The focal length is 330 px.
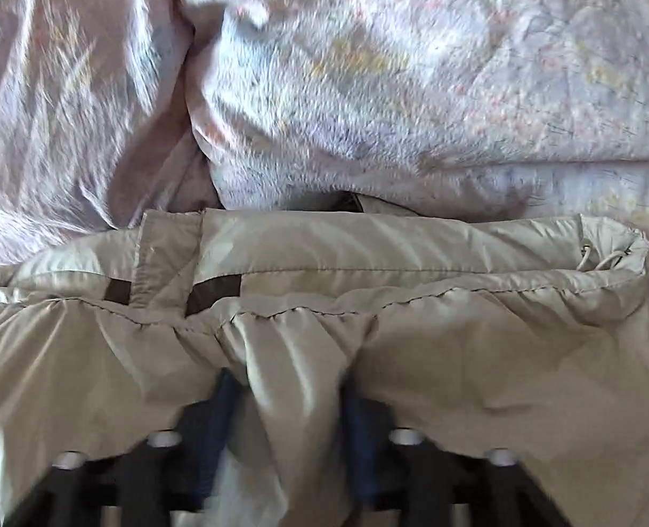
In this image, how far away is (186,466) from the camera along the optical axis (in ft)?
0.19

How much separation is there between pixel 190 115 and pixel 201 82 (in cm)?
2.4

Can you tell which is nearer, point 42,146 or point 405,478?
point 405,478

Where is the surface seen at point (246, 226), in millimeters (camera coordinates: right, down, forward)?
(-38, -19, 161)

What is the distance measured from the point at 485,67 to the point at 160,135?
204mm

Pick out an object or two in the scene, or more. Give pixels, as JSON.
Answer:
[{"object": "jacket", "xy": [472, 331]}]

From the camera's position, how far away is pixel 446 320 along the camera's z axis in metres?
0.12

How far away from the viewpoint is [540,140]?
0.494ft

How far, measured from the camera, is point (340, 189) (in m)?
0.20

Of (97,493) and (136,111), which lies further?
(136,111)

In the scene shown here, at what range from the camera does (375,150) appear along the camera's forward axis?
0.18 m

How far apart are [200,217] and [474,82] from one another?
0.16m

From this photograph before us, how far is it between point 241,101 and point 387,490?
194 millimetres

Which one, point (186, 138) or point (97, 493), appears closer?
point (97, 493)

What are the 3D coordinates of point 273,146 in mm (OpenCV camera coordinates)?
(-29, -70, 186)

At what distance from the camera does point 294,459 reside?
8.3cm

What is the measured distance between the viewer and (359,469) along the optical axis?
0.07 meters

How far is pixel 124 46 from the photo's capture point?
0.15 metres
